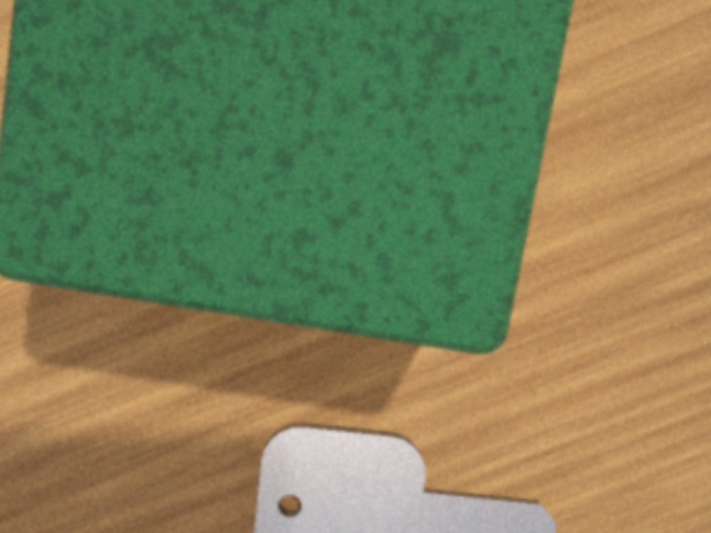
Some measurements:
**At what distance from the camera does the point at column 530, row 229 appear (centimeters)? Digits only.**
12.6

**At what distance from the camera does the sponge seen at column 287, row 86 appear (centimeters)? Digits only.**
8.3

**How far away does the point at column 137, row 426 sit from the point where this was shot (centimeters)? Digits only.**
12.6

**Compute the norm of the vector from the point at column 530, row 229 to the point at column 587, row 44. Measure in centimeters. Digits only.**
3.0

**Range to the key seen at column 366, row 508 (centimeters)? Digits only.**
12.6

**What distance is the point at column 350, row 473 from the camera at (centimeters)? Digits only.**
12.5

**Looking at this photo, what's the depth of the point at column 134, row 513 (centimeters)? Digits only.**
12.8

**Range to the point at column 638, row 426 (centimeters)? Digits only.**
13.0

